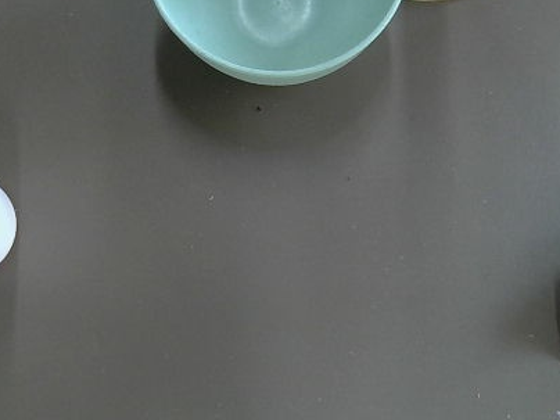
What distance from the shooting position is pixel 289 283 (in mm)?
354

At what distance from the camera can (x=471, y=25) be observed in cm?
38.1

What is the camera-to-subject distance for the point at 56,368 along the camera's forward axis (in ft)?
1.136

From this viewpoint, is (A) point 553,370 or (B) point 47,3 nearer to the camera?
(A) point 553,370

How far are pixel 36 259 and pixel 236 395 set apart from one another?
13.4cm

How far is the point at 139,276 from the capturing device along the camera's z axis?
35.5 cm

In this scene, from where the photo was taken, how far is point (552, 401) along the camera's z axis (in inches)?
13.54

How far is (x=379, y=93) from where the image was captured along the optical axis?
37.4 centimetres

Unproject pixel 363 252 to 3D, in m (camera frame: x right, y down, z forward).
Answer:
(0.047, 0.024, 0.357)

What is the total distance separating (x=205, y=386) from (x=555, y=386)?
19.0 centimetres

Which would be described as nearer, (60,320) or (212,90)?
(60,320)

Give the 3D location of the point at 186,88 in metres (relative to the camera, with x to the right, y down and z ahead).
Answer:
(-0.054, -0.071, 0.374)

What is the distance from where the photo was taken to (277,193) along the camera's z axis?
36.3cm

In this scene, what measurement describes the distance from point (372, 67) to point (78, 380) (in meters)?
0.242

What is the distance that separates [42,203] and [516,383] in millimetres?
281

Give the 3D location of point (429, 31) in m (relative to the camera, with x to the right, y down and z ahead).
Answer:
(0.088, -0.105, 0.380)

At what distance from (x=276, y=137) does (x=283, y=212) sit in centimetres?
4.4

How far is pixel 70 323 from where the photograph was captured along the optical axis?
350 mm

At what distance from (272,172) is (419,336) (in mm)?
122

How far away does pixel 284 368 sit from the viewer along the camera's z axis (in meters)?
0.346

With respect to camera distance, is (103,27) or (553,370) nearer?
(553,370)
